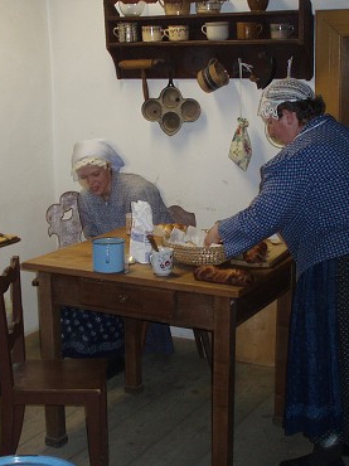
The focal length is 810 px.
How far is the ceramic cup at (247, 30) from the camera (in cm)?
400.4
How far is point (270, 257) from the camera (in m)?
3.209
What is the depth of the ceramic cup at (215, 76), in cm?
413.7
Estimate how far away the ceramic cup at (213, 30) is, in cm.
404.3
